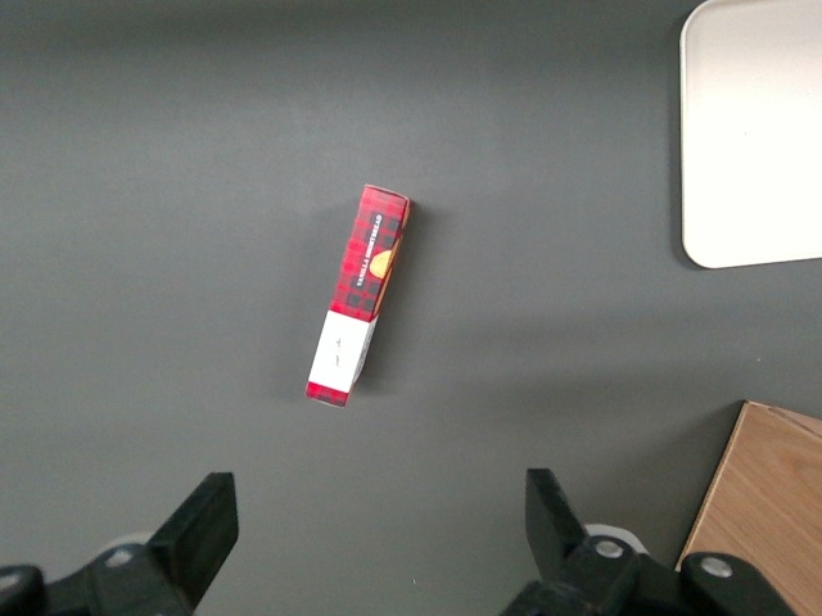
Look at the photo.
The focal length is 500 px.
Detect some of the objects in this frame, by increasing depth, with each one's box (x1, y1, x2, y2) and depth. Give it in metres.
1. red plaid box: [306, 186, 411, 407]; 0.472 m
2. wooden block: [682, 402, 822, 616]; 0.489 m
3. white plastic tray: [681, 0, 822, 268]; 0.497 m

